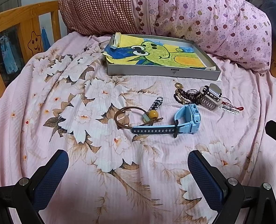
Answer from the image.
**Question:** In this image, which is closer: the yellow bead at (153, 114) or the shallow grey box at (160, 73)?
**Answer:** The yellow bead

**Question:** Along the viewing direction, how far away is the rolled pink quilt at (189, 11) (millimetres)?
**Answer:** 421 millimetres

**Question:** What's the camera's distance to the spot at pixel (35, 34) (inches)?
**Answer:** 14.0 inches

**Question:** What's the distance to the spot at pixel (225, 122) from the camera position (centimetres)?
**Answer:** 27.3 centimetres

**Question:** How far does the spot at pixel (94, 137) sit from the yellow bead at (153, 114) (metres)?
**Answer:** 0.109 metres

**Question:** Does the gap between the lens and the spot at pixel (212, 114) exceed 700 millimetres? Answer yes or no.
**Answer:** No

